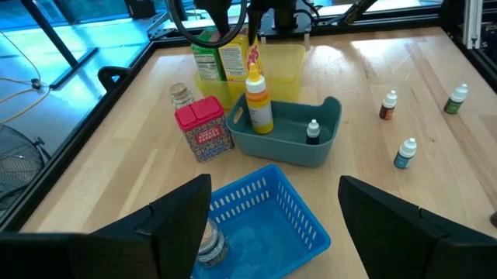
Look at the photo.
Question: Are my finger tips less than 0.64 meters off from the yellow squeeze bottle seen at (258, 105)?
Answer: yes

